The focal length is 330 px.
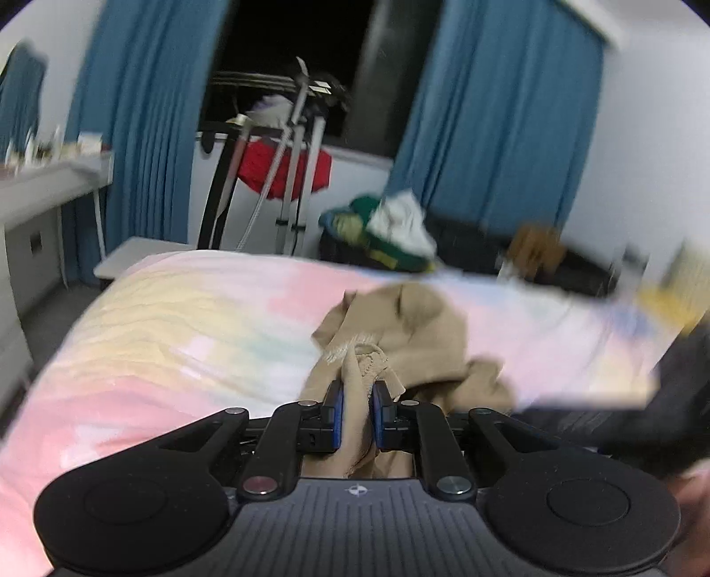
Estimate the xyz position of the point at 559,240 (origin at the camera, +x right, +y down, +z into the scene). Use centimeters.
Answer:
(126.3, -41.8, 180.1)

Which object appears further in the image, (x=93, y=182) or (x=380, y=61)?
(x=380, y=61)

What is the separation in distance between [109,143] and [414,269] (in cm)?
181.2

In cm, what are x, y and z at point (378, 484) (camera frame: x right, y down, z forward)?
(0.4, 3.6, 6.2)

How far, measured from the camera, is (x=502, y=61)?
1.42 metres

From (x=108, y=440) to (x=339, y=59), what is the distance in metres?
2.14

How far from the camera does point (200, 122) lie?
4.775 feet

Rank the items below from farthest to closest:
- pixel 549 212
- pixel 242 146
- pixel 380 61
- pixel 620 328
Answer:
pixel 549 212 → pixel 380 61 → pixel 242 146 → pixel 620 328

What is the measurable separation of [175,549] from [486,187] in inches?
83.05

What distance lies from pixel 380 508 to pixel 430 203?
6.273ft

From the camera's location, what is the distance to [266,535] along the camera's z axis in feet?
0.15

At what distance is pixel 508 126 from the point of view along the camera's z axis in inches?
63.78

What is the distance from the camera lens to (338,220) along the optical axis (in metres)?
1.59

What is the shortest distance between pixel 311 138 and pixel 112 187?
4.110 ft

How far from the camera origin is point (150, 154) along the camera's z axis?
1.42 meters

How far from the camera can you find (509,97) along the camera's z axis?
1.55 meters

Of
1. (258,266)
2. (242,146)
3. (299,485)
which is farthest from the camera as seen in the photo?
(242,146)

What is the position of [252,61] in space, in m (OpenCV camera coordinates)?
(-0.665, -1.537, 1.596)

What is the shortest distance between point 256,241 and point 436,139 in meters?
1.11

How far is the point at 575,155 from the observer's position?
1.74 m

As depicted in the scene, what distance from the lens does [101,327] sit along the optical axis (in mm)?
334

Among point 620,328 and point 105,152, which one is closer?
point 620,328

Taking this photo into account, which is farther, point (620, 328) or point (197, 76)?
point (197, 76)
